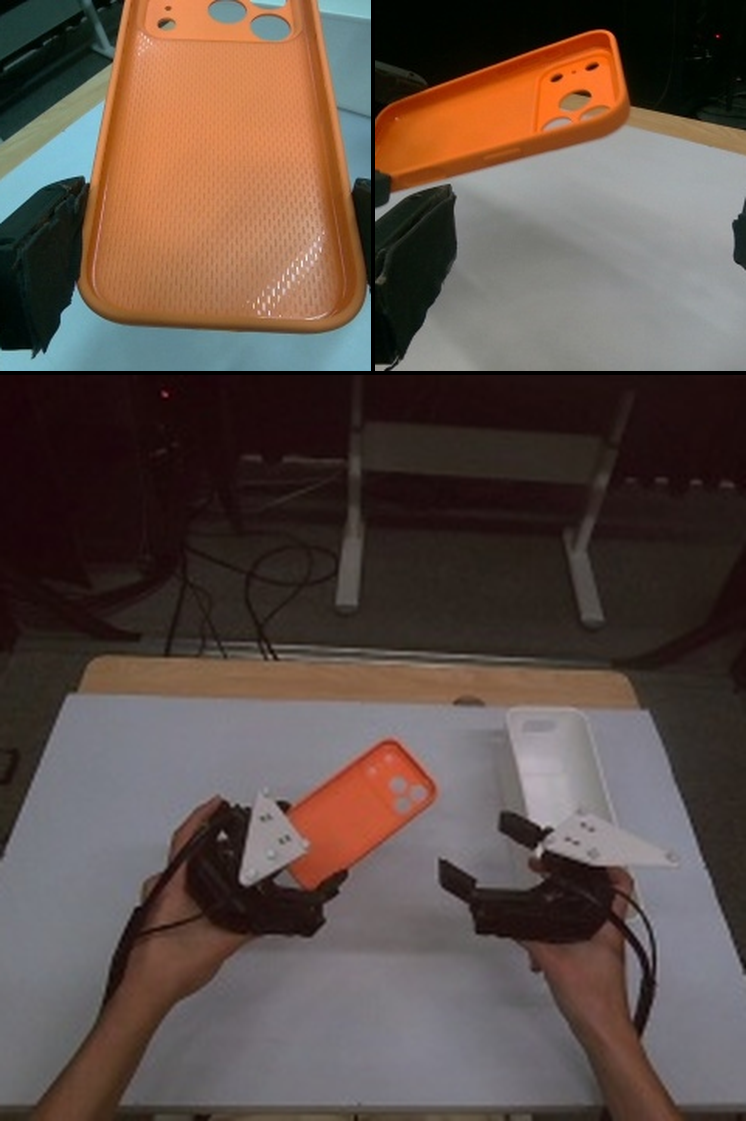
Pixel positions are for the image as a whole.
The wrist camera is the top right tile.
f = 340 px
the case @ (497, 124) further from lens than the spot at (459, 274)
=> no
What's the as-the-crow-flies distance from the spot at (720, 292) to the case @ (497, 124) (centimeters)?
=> 20.8 cm
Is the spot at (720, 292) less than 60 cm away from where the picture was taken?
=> yes
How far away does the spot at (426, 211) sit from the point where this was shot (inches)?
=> 3.2 in
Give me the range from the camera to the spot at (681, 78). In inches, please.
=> 59.4 in
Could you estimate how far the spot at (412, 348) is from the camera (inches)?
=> 10.0 in
